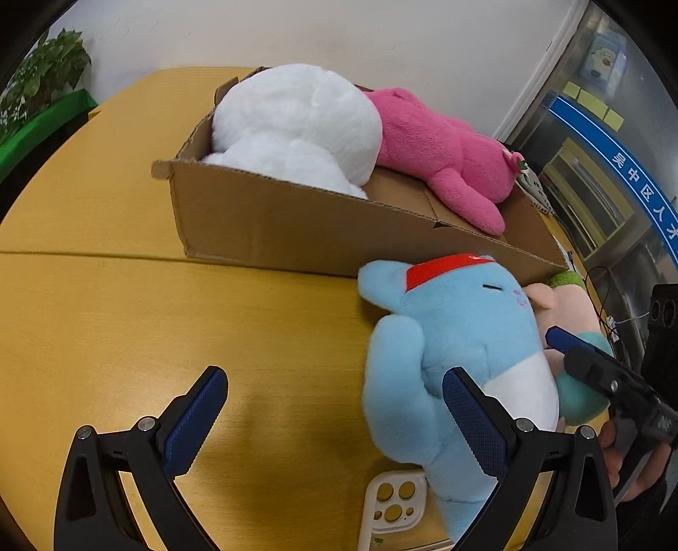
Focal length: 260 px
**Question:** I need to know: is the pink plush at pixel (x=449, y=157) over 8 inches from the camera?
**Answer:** Yes.

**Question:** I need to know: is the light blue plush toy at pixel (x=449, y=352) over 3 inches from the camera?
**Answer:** Yes.

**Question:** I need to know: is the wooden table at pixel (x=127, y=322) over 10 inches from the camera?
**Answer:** No.

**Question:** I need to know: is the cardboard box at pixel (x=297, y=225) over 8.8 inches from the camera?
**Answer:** No.

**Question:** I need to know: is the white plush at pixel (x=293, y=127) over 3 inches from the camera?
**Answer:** Yes.

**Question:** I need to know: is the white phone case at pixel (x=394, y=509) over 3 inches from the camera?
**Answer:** Yes.

